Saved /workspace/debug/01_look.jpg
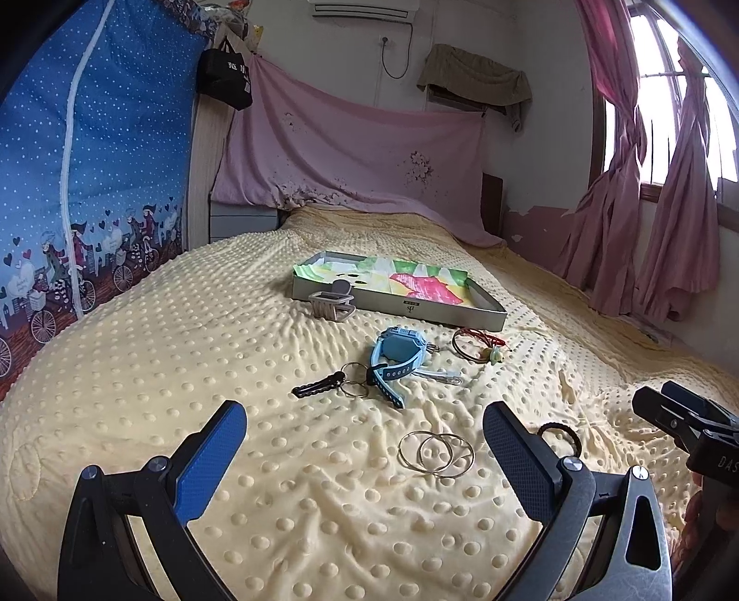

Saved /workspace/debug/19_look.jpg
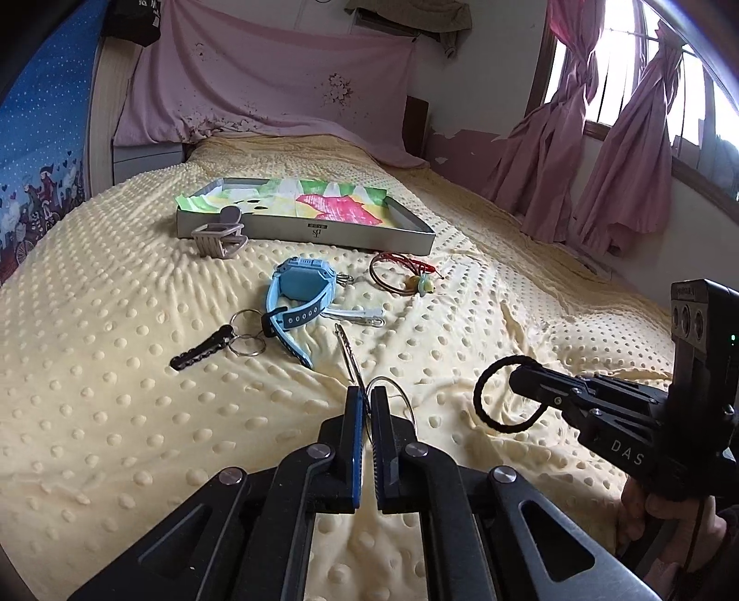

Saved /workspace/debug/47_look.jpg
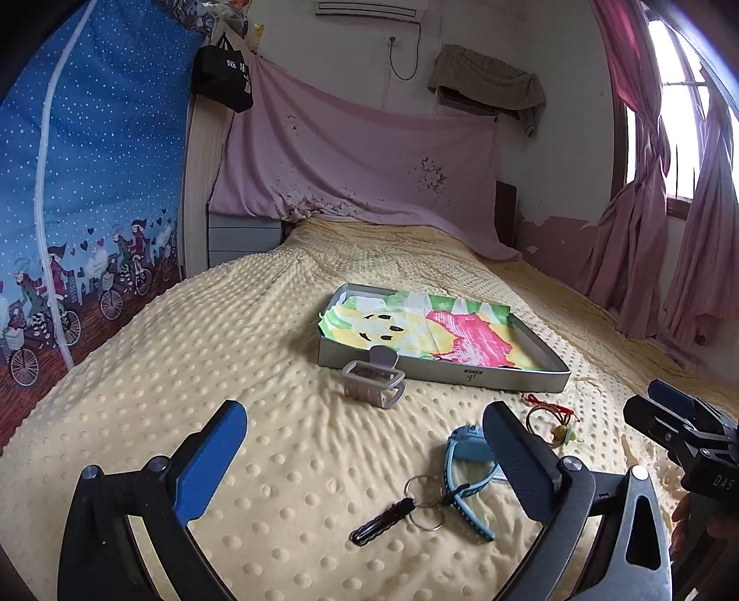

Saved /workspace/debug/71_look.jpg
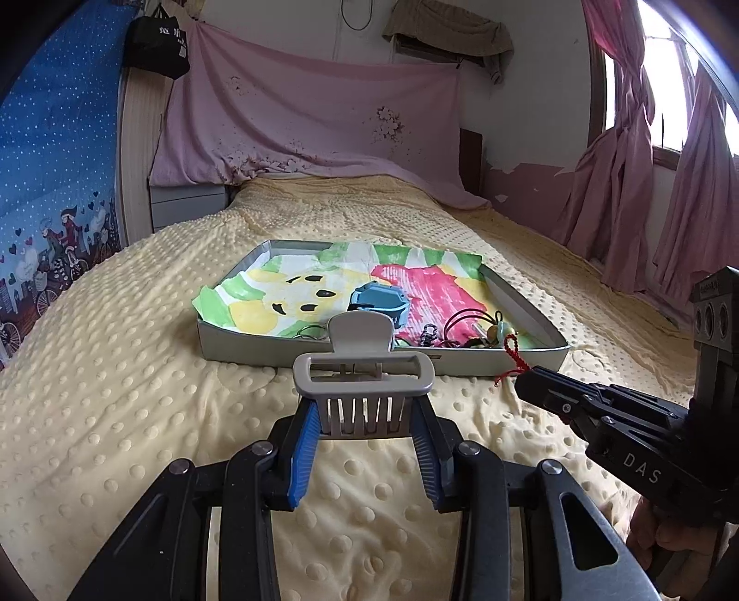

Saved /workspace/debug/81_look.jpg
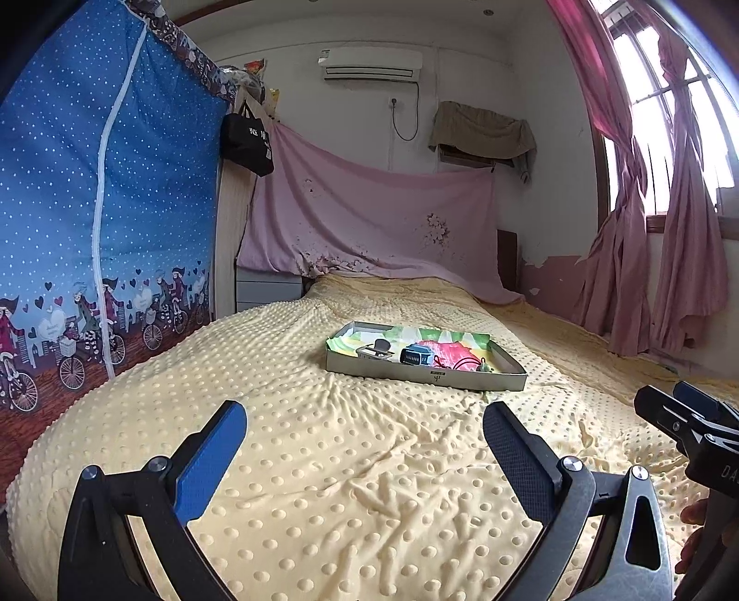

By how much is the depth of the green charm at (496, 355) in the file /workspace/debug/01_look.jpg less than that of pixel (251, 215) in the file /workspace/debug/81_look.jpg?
126.2 cm

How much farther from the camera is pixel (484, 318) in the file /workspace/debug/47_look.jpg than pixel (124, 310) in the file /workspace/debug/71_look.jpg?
30.5 cm

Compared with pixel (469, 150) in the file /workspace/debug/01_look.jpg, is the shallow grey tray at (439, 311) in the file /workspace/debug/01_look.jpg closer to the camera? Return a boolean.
True

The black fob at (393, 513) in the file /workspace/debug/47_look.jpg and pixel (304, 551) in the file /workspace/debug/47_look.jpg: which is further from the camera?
The black fob at (393, 513) in the file /workspace/debug/47_look.jpg

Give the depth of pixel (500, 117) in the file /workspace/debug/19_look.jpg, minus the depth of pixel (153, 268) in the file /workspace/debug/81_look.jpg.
27.9 cm

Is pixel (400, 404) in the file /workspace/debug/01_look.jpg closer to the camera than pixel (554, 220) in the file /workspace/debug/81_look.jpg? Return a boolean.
True

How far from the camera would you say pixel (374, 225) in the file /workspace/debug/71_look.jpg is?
67.8 cm

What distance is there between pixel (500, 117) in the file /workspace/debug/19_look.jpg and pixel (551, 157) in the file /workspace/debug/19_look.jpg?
52.1 cm

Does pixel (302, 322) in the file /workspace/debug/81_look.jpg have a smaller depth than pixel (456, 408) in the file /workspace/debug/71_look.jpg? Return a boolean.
False

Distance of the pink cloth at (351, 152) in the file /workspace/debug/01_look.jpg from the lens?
160.6 cm

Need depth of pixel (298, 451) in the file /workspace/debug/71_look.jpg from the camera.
7.8 cm

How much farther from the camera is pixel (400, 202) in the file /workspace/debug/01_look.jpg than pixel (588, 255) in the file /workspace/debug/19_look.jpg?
67.8 cm

